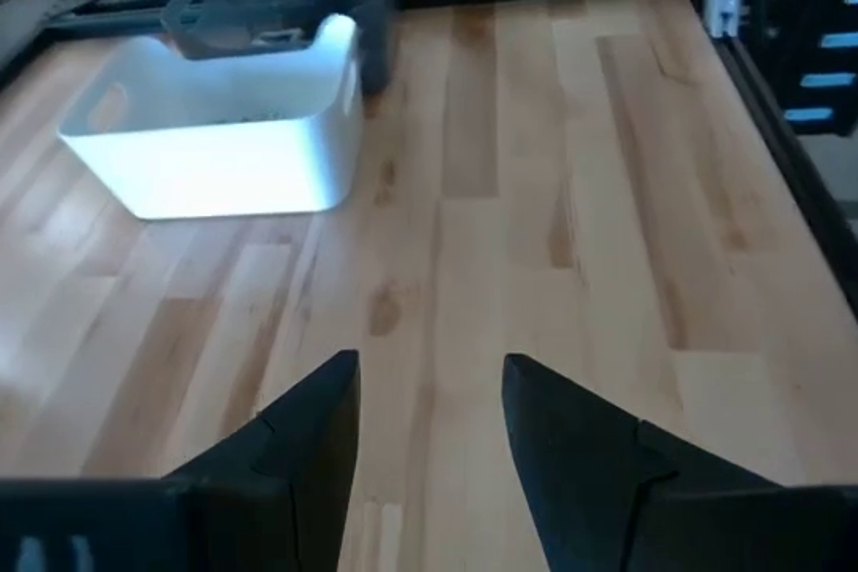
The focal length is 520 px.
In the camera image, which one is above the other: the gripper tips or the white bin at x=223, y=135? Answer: the white bin at x=223, y=135
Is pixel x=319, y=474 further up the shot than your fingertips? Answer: no
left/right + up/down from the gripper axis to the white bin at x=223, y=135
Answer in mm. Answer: left by 118 mm, up by 37 mm
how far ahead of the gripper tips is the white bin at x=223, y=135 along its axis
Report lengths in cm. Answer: 23.9 cm
